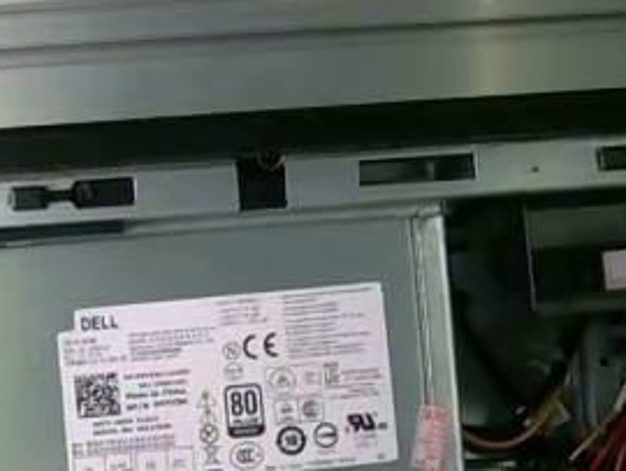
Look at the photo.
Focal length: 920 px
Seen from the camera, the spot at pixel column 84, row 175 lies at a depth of 203 mm.
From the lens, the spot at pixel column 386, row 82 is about 396 mm away.
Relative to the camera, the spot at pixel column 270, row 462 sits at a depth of 214 mm.
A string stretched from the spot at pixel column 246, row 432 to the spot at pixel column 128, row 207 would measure 59 mm.
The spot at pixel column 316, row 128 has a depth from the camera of 212 mm.
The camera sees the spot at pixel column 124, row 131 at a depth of 204 mm.
